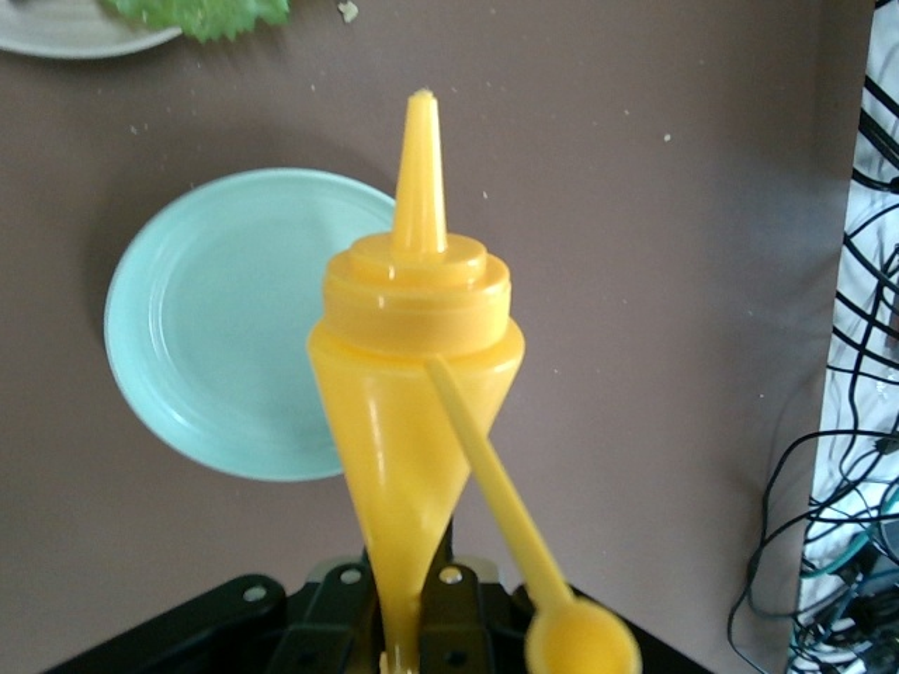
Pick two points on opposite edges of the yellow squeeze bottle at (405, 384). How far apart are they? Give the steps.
Physical size ≈ 4.3 cm
Edges: (325, 405), (521, 356)
Size in the image = sqrt((521 - 325)^2 + (405 - 356)^2) = 202 px
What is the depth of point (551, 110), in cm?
32.0
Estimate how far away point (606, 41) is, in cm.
31.1
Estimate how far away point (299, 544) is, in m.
0.421
